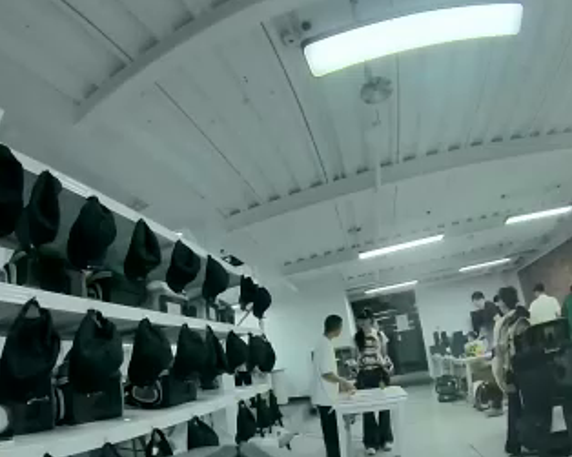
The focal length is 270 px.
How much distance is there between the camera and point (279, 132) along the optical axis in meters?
2.276

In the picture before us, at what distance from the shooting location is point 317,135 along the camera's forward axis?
2374 mm

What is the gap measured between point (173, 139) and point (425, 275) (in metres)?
4.542

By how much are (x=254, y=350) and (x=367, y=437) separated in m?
2.039

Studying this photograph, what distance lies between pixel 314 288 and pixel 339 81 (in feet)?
11.778

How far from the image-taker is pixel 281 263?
480.4 cm

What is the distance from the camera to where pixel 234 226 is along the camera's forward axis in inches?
122.73

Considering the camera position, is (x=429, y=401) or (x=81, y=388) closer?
(x=81, y=388)

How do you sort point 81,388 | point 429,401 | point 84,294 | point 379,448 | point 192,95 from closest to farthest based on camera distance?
1. point 81,388
2. point 84,294
3. point 192,95
4. point 379,448
5. point 429,401

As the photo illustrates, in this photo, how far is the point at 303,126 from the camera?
2269mm

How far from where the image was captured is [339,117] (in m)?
2.232

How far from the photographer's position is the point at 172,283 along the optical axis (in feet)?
3.775

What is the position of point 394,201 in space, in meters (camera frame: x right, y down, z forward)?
(1.341, -0.372, 3.495)

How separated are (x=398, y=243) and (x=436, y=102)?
2.035 metres

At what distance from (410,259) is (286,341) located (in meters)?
2.713

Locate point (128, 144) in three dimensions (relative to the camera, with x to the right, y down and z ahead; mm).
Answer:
(-1171, -706, 1967)

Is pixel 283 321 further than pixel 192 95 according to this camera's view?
Yes

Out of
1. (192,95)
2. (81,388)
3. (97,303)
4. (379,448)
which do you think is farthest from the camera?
(379,448)

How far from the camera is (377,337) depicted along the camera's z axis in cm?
295.9

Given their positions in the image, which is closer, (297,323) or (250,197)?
(250,197)

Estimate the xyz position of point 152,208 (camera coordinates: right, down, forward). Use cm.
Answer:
(-138.5, -26.5, 274.6)

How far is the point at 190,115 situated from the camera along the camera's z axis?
1.927 metres

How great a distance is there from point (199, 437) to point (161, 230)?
942mm
